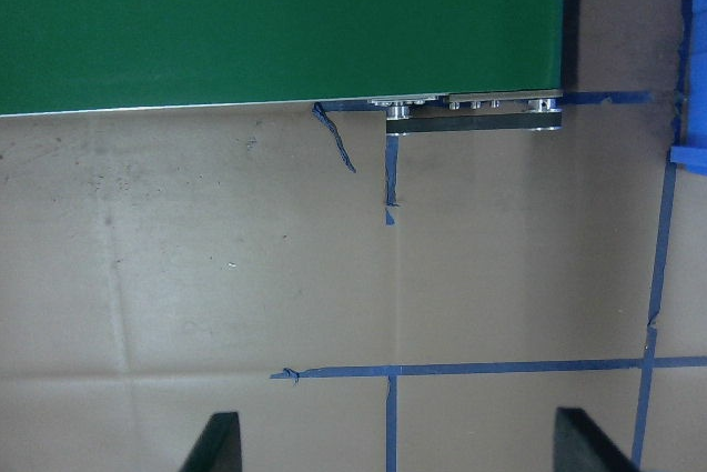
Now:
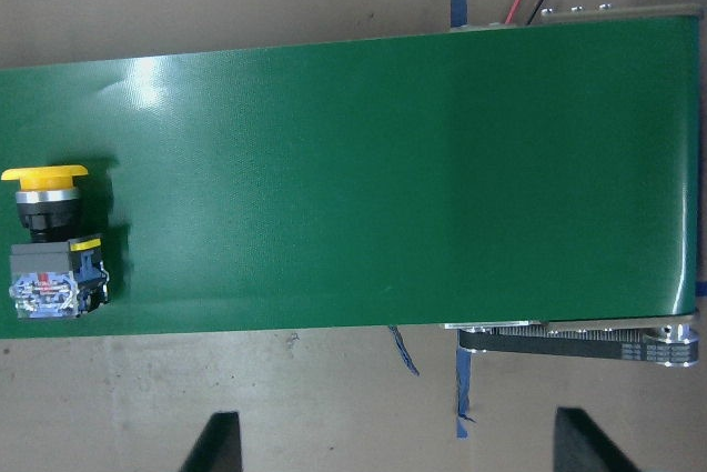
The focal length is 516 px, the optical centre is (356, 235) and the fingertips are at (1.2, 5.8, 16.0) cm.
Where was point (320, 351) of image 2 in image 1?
[273, 152]
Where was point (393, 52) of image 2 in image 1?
out of view
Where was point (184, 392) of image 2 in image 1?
[159, 190]
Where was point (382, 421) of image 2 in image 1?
[325, 212]
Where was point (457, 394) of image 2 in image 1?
[386, 188]
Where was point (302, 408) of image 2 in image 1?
[259, 202]
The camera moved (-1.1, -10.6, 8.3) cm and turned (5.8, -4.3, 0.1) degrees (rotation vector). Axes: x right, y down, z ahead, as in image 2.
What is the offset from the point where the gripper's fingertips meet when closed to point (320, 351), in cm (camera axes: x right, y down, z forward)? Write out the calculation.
Same point in image 1: (273, 152)
Lens distortion: small
With the camera's turn undone = (273, 152) rotated by (-5.8, 4.3, -0.1) degrees = (313, 206)
Disparity in y = 206 − 351 = -145 px
Pixels from centre = 206 − 235 = -29 px
Depth = (focal length × move down − pixels from centre × move ahead) / disparity = (516 × (-10.6) − (-29) × 8.3) / (-145) = (-5469.6 − (-240.7)) / (-145) = -5228.9 / (-145) = 36.1 cm
Right of the camera = (x − centre x) × depth / focal length = (320 − 356) × 36.1 / 516 = -2.5 cm
Down from the camera = (y − centre y) × depth / focal length = (351 − 235) × 36.1 / 516 = 8.1 cm
From the fingertips = (right, down, depth) − fingertips = (-2.5, 8.1, 36.1) − (1.2, 5.8, 16.0) = (-3.7, 2.3, 20.1) cm
Between the fingers? no
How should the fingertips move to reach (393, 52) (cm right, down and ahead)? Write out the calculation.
Same point in image 1: out of view, so can't triangulate
Estimated depth ≈ 26.2 cm
Right of the camera = (x − centre x) × depth / focal length = (393 − 356) × 26.2 / 516 = 1.9 cm
Down from the camera = (y − centre y) × depth / focal length = (52 − 235) × 26.2 / 516 = -9.3 cm
From the fingertips = (right, down, depth) − fingertips = (1.9, -9.3, 26.2) − (1.2, 5.8, 16.0) = (0.7, -15.1, 10.2) cm
Between the fingers? no
